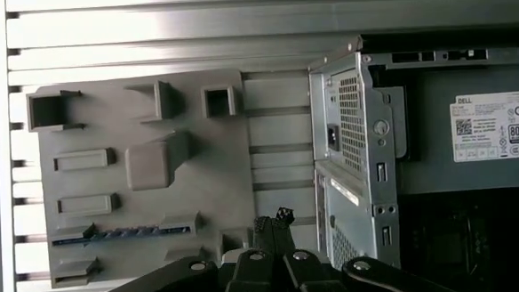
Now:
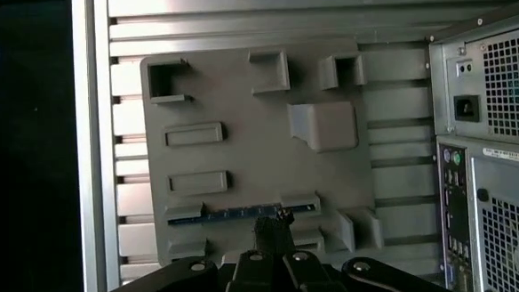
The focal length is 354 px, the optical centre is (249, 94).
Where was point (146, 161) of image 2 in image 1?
[40, 184]
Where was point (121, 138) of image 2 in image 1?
[20, 162]
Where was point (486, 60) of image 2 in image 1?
[340, 94]
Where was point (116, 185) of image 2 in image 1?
[13, 206]
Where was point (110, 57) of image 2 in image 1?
[9, 86]
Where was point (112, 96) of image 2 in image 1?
[10, 123]
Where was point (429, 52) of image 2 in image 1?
[310, 81]
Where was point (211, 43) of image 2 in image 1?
[103, 72]
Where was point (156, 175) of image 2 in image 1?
[47, 198]
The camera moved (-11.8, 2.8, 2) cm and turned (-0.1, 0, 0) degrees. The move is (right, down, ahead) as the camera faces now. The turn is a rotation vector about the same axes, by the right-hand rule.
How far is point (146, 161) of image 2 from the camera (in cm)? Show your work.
Match in image 1: (40, 184)
Lens distortion: small
With the camera's turn undone = (40, 184) rotated by (0.1, 0, 0) degrees = (40, 183)
Disparity in x = 40 − 146 = -106 px
Pixels from centre = 40 − 249 = -209 px
Depth = (focal length × move right − pixels from centre × move ahead) / disparity = (354 × (-11.8) − (-209) × 2) / (-106) = (-4177.2 − (-418)) / (-106) = -3759.2 / (-106) = 35.5 cm
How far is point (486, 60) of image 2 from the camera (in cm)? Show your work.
Match in image 1: (340, 94)
Lens distortion: small
With the camera's turn undone = (340, 94) rotated by (0.1, 0, 0) degrees = (340, 93)
Disparity in x = 340 − 486 = -146 px
Pixels from centre = 340 − 249 = 91 px
Depth = (focal length × move right − pixels from centre × move ahead) / disparity = (354 × (-11.8) − 91 × 2) / (-146) = (-4177.2 − 182) / (-146) = -4359.2 / (-146) = 29.9 cm
